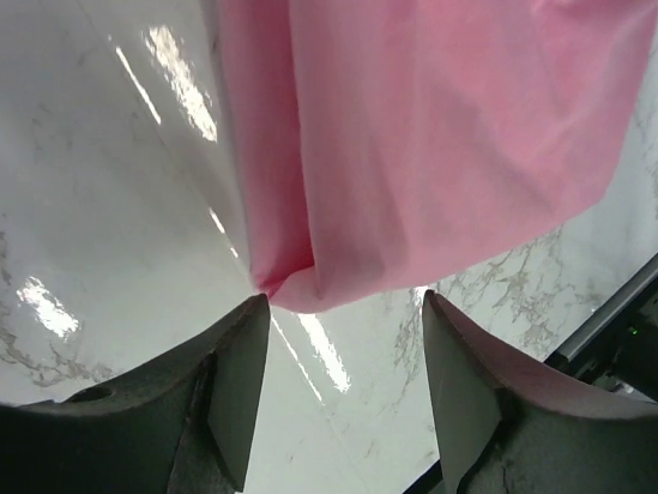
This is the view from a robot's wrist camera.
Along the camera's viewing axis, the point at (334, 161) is 15.7 centimeters out.
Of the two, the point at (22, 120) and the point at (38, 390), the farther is the point at (38, 390).
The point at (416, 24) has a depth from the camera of 15.8 centimeters.
